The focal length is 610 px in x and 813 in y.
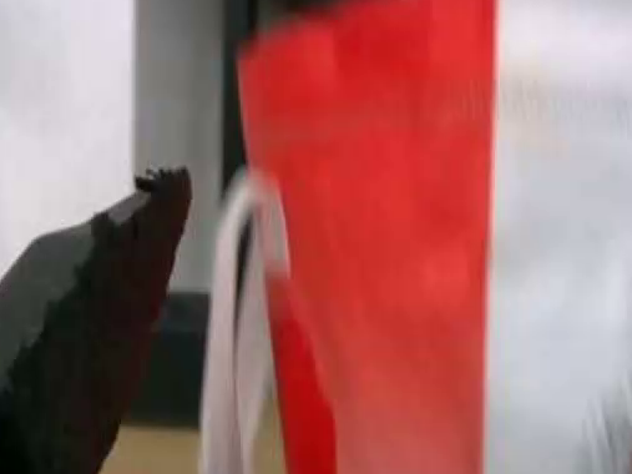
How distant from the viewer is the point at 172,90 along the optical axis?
36.19 inches

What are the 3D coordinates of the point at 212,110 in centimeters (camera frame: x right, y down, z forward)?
(-16.5, -15.7, 101.7)

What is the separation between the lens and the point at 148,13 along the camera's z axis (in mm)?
857

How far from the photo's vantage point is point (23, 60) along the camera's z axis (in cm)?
87.3

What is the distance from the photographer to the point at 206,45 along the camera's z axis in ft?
3.236

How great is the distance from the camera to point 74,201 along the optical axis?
874mm

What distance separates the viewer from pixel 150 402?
0.708m

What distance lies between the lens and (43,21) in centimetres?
85.9

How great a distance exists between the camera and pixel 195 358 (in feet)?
2.269

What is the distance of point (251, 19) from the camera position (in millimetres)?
895
